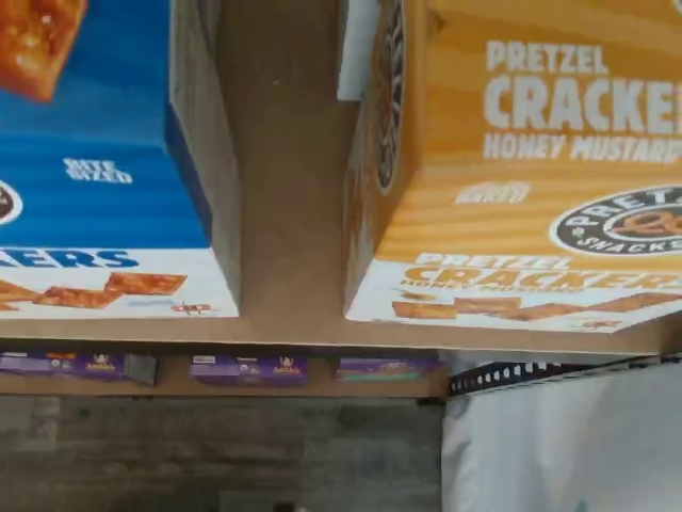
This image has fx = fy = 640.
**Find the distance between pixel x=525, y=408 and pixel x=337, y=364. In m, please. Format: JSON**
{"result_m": 0.325}

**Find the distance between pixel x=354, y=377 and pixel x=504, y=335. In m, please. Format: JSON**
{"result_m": 0.604}

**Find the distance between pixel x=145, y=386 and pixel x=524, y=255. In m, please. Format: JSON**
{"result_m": 0.853}

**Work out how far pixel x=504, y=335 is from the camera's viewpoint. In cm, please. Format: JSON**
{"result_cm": 34.2}

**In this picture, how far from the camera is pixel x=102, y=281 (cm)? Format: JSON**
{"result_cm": 23.7}

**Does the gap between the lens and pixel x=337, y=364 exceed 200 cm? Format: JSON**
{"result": false}

